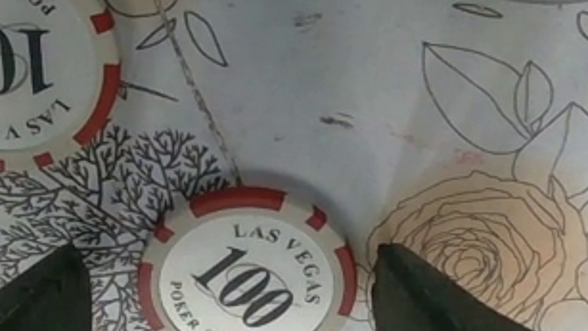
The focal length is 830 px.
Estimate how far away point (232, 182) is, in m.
0.145
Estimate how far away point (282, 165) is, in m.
0.143
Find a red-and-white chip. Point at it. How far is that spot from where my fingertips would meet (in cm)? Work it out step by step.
Where the fingertips would meet: at (231, 264), depth: about 14.9 cm
Red-and-white chip: at (248, 268), depth: about 15.1 cm
Forward = object depth - fingertip depth = 15.1 - 14.9 = 0.2 cm
Right of the fingertips: about 0.3 cm
Down from the fingertips: about 0.1 cm
Total distance = sqrt(forward^2 + right^2 + down^2) = sqrt(0.2^2 + 0.3^2 + 0.1^2) = 0.4 cm
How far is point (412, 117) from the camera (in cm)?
13.8
